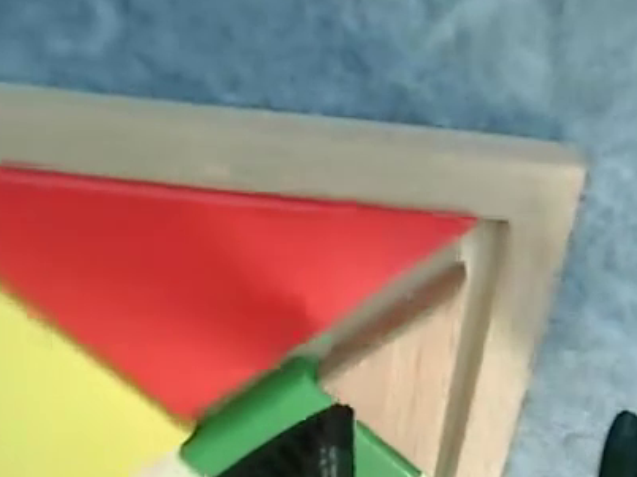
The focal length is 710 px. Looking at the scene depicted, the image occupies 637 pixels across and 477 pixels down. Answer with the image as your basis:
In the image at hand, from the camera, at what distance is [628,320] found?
12.6 centimetres

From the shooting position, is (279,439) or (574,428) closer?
(279,439)

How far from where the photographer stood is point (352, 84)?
0.354ft

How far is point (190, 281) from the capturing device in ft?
0.395

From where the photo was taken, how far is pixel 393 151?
10.4 cm

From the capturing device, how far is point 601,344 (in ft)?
0.427

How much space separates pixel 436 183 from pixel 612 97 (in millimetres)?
29

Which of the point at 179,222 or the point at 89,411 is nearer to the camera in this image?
the point at 179,222

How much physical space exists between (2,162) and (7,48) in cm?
1.6

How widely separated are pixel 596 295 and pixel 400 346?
37mm

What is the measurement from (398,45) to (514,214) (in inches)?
1.20

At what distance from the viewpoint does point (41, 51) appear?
111 millimetres

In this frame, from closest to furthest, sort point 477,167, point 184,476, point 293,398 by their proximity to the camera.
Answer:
point 477,167 < point 293,398 < point 184,476

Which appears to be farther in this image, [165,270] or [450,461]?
[450,461]

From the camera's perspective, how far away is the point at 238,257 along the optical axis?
4.60 inches

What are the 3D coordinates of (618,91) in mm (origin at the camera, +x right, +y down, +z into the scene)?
(44, -22, 103)

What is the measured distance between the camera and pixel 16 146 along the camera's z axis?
11.2 cm

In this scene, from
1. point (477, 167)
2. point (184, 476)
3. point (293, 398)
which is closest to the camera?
point (477, 167)

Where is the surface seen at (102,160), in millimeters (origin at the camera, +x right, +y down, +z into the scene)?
(-32, -11, 112)

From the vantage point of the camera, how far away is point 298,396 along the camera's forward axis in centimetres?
13.0

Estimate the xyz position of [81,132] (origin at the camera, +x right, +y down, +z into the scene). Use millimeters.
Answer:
(-34, -15, 109)

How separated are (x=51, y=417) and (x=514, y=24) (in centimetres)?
10.8
